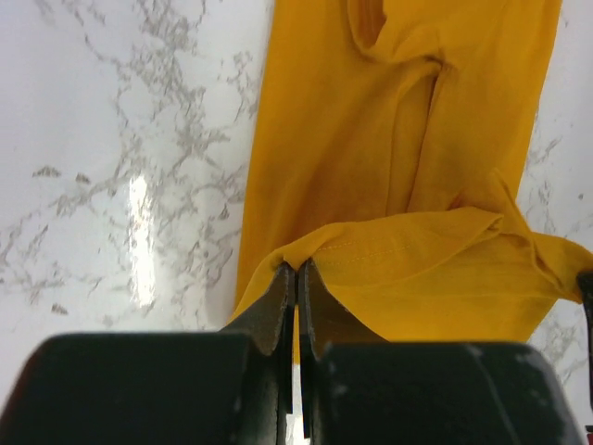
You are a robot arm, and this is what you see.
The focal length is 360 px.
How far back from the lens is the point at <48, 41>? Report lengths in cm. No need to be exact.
21 cm

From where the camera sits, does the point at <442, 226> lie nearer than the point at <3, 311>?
Yes

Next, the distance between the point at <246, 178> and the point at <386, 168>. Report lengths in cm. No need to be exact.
10 cm

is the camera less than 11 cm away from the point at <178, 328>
No

